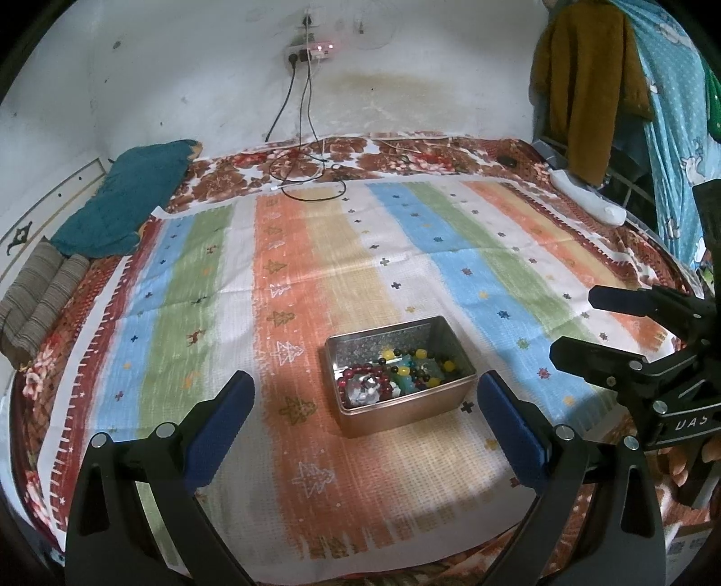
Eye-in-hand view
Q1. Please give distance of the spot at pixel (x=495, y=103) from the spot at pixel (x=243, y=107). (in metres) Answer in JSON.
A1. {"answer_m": 1.133}

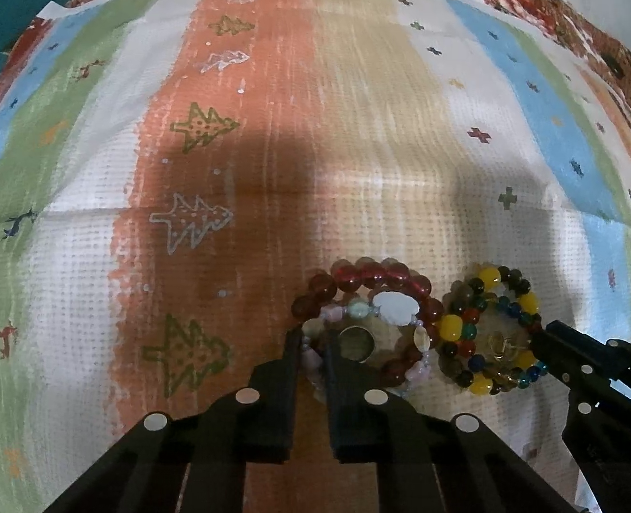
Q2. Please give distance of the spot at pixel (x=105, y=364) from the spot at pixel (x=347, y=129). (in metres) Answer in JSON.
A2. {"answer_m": 0.186}

